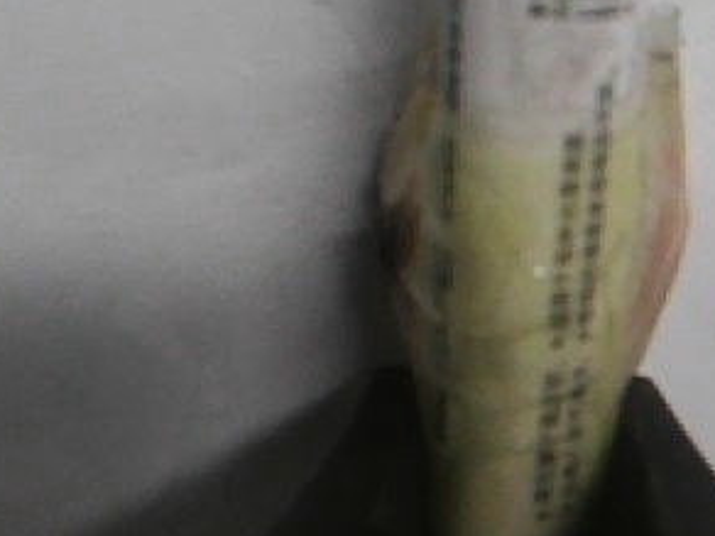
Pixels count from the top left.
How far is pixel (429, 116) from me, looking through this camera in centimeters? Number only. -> 9.3
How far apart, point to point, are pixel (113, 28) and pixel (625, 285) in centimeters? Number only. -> 5.2
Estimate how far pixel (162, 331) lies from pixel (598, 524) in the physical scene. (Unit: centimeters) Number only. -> 4.7
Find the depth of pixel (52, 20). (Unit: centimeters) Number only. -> 11.0
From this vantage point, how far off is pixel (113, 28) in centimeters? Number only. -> 11.0
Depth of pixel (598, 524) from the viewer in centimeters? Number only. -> 9.9
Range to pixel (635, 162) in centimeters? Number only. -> 8.7
